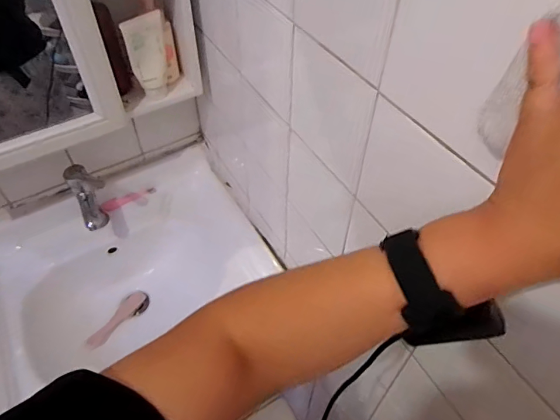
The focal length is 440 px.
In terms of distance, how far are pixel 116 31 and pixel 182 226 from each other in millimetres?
508

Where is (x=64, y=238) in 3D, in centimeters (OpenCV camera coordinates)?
(-50.5, 6.7, 97.8)

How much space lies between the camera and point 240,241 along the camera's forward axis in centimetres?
113.1

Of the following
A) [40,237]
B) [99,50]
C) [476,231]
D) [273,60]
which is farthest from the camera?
[40,237]

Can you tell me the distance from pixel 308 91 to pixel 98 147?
62.5 centimetres

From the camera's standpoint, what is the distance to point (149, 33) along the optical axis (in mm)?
767

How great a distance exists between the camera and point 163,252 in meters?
1.087

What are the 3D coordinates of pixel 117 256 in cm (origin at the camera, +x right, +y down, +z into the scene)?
(-40.2, 11.4, 104.4)

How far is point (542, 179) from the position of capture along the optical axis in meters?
0.258

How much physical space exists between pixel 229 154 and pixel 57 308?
1.794 feet

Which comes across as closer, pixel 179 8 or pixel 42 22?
pixel 179 8

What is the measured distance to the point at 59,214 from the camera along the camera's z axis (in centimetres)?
98.2

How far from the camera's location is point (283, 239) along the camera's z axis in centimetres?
82.7

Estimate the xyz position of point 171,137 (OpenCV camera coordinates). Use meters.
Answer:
(-0.274, -0.182, 1.070)

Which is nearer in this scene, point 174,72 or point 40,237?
point 174,72

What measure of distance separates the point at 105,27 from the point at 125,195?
18.21 inches

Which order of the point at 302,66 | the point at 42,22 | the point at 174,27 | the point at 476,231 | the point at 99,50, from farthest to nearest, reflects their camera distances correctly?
the point at 42,22, the point at 174,27, the point at 99,50, the point at 302,66, the point at 476,231

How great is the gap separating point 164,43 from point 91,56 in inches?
6.01

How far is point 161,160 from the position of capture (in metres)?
1.084

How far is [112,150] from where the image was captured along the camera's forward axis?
1002 mm

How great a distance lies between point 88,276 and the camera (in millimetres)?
1017

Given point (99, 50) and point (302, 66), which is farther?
point (99, 50)

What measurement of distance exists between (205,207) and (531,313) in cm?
85.3
